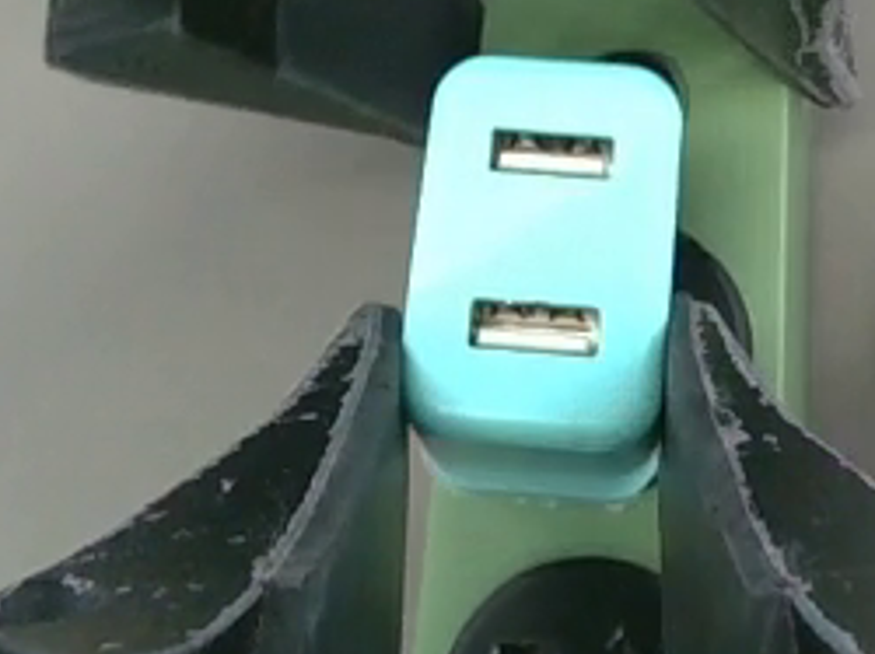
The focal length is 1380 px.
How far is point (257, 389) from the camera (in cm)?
21.4
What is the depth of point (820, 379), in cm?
20.7
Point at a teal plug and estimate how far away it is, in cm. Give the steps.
Position in the image: (551, 166)
Endpoints: (522, 491), (559, 62)
Apparent size = sqrt((559 - 522)**2 + (491 - 62)**2) = 431 px
True size ~ 4.5 cm
Depth = focal length * true size / apparent size = 1380 * 4.5 / 431 = 14.4 cm
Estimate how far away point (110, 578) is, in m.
0.08
